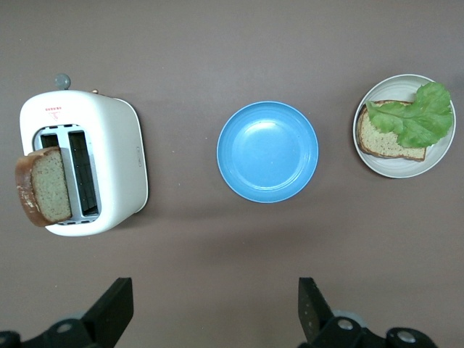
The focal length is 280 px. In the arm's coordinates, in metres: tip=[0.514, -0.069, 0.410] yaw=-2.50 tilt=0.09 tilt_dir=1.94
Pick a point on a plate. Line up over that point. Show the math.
Plate: pixel (268, 148)
Spot straight below the gripper: (234, 172)
Error right in the picture ≈ 0.070 m
Error up in the picture ≈ 0.047 m
Picture right, in the arm's axes = (cos(yaw), sin(yaw)) = (cos(-2.50), sin(-2.50)) = (-0.801, -0.598)
Picture up, in the arm's axes = (-sin(yaw), cos(yaw)) = (0.598, -0.801)
Move = error right × picture right + error up × picture up = 0.070 × (-0.801, -0.598) + 0.047 × (0.598, -0.801) = (-0.028, -0.080) m
New position = tip + move = (0.514, -0.069) + (-0.028, -0.080) = (0.486, -0.149) m
Distance to move = √((-0.028)² + (-0.080)²) = 0.085 m
Lined up to begin with (within 0.02 m)? 0.085 ≥ 0.02, so no
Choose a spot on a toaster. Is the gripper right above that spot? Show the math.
Toaster: pixel (94, 127)
Spot straight below the gripper: (234, 172)
Error right in the picture ≈ -0.199 m
Error up in the picture ≈ 0.094 m
Picture right, in the arm's axes = (cos(yaw), sin(yaw)) = (cos(-2.50), sin(-2.50)) = (-0.801, -0.598)
Picture up, in the arm's axes = (-sin(yaw), cos(yaw)) = (0.598, -0.801)
Move = error right × picture right + error up × picture up = -0.199 × (-0.801, -0.598) + 0.094 × (0.598, -0.801) = (0.216, 0.044) m
New position = tip + move = (0.514, -0.069) + (0.216, 0.044) = (0.730, -0.025) m
Distance to move = √(0.216² + 0.044²) = 0.220 m
Lined up (within 0.02 m)? 0.220 ≥ 0.02, so no
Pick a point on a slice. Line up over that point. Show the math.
Slice: pixel (40, 179)
Spot straight below the gripper: (234, 172)
Error right in the picture ≈ -0.252 m
Error up in the picture ≈ 0.027 m (measured in the arm's xy plane; from this camera angle, the point appears below the landing spot)
Picture right, in the arm's axes = (cos(yaw), sin(yaw)) = (cos(-2.50), sin(-2.50)) = (-0.801, -0.598)
Picture up, in the arm's axes = (-sin(yaw), cos(yaw)) = (0.598, -0.801)
Move = error right × picture right + error up × picture up = -0.252 × (-0.801, -0.598) + 0.027 × (0.598, -0.801) = (0.218, 0.129) m
New position = tip + move = (0.514, -0.069) + (0.218, 0.129) = (0.732, 0.060) m
Distance to move = √(0.218² + 0.129²) = 0.253 m
Lined up to begin with (within 0.02 m)? 0.253 ≥ 0.02, so no
